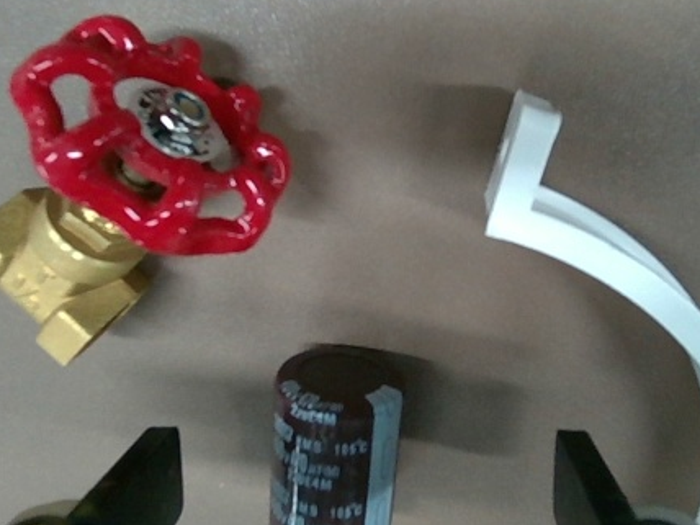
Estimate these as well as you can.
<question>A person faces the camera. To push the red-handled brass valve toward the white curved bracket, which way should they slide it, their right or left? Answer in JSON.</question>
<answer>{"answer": "left"}</answer>
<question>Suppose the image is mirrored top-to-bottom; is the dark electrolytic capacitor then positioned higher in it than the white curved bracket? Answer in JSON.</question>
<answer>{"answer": "yes"}</answer>
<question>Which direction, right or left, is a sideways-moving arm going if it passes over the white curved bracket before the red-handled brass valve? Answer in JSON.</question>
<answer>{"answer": "left"}</answer>
